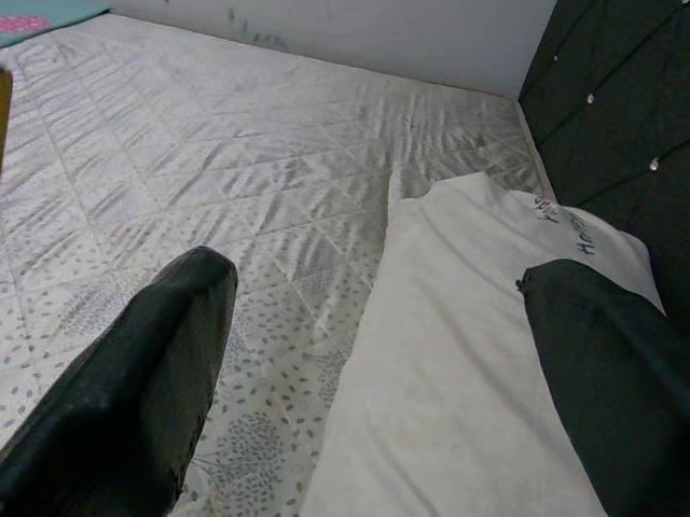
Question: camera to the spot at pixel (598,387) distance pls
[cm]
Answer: Depth: 7.6 centimeters.

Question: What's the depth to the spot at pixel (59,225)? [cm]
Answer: It's about 58.8 centimeters away.

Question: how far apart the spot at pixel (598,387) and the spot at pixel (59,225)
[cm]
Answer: My estimate is 67.2 centimeters.

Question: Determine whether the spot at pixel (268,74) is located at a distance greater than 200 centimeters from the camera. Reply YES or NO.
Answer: NO

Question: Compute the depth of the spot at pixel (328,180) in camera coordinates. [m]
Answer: The camera is 0.767 meters from the spot at pixel (328,180).

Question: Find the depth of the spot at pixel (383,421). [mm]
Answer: About 320 millimeters.

